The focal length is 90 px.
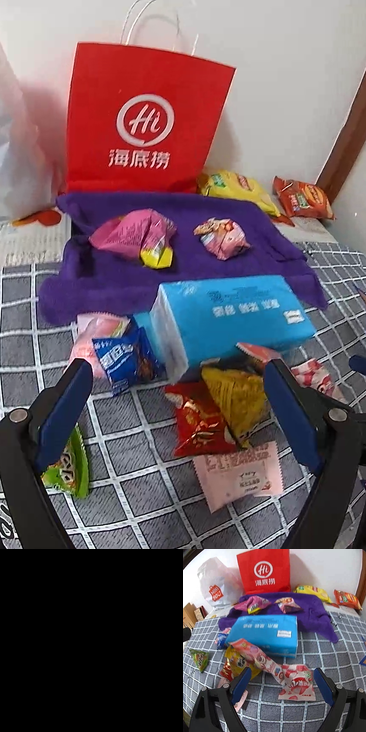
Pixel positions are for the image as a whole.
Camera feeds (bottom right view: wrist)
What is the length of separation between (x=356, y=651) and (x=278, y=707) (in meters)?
0.25

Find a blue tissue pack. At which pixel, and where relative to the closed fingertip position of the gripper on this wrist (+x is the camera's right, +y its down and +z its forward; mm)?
[266,634], offset (-27, -53, 36)

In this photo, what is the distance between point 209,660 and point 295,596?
0.40 m

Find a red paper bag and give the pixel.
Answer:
[265,571]

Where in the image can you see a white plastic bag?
[214, 584]

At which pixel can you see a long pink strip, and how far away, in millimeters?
(255, 654), 142 millimeters

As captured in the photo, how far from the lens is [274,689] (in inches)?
5.85

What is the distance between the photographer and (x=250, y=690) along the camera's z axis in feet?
0.49

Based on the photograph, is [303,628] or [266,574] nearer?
[303,628]

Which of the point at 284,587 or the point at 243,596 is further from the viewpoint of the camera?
the point at 243,596

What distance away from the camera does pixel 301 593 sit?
0.33 meters

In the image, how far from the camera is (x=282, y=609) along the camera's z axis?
0.926ft

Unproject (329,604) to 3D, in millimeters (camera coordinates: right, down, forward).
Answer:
(258, -182, 332)

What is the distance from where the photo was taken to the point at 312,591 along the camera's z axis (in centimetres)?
33.8

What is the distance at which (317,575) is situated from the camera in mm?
335

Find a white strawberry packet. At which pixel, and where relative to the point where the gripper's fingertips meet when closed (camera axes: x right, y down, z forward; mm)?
(296, 684), offset (25, 32, 5)

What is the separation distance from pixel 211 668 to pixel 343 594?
0.66 metres

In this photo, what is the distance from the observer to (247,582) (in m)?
0.34

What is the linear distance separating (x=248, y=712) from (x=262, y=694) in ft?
0.17

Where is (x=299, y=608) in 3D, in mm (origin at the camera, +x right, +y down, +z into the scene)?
(81, -105, 261)

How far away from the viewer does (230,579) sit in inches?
12.37

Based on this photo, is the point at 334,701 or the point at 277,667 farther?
the point at 277,667

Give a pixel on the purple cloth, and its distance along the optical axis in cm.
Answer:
[315,615], 26.2 cm
